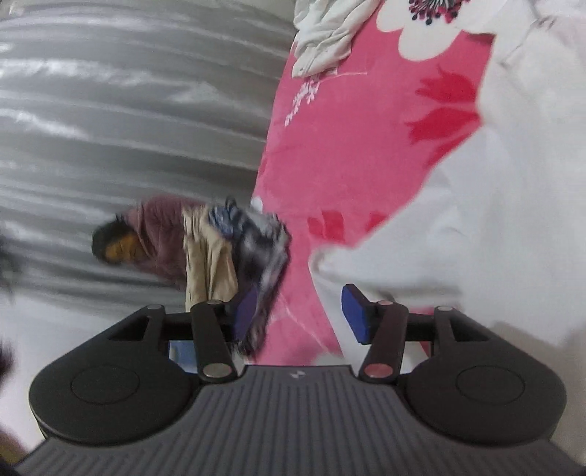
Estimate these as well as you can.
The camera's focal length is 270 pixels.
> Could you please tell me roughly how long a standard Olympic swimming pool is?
A standard Olympic swimming pool is 50 metres long.
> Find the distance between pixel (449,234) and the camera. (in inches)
6.6in
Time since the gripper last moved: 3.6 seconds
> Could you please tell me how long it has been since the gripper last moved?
It has been 3.6 seconds since the gripper last moved.
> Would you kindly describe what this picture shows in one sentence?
A black two-fingered gripper is held above a pink floral cloth with crumpled white fabric on it, while more items of fabric lie to the left.
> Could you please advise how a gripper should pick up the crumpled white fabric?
Pinch a raised fold gently between the fingers and lift slowly so that it doesn't snag or pull the cloth beneath.
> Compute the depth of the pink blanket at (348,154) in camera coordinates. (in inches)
11.1in
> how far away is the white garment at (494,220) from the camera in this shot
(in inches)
5.4in
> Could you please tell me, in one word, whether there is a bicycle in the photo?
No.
